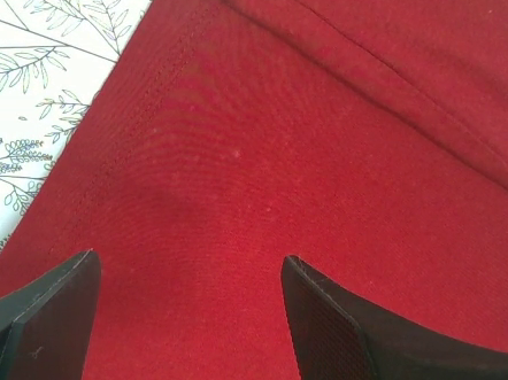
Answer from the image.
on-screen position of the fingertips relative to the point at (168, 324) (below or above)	above
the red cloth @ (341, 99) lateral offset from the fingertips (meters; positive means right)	0.069
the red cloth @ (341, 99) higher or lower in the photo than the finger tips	higher
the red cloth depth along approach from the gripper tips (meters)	0.087
